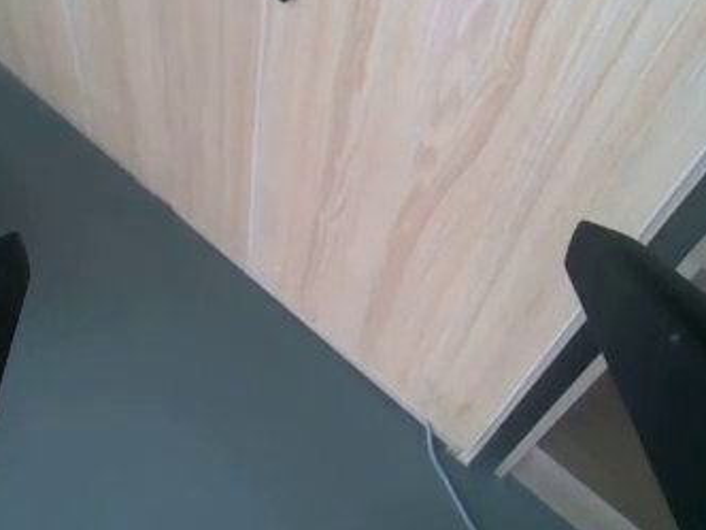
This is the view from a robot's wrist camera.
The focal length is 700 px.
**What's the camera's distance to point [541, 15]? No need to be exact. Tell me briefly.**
The image puts point [541, 15] at a depth of 57 centimetres.

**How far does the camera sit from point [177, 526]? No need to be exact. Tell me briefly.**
Point [177, 526] has a depth from the camera of 92 centimetres.

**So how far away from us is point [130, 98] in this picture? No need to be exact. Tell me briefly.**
Judging by eye, point [130, 98] is 101 centimetres from the camera.

